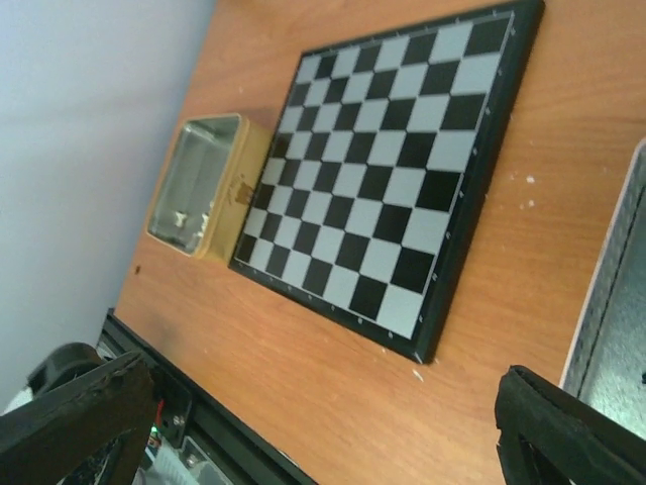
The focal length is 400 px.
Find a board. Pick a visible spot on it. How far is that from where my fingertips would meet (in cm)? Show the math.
Where the fingertips would meet: pixel (328, 375), depth ≈ 9.6 cm
Board: pixel (368, 197), depth ≈ 34.8 cm
Ahead = object depth - fingertip depth = 34.8 - 9.6 = 25.2 cm
Right of the fingertips ≈ 3.9 cm
Down from the fingertips ≈ -7.0 cm
Distance = √(ahead² + right² + down²) = √(25.2² + 3.9² + (-7.0)²) = 26.4 cm
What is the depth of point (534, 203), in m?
0.265
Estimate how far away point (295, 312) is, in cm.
40.1
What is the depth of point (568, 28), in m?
0.277
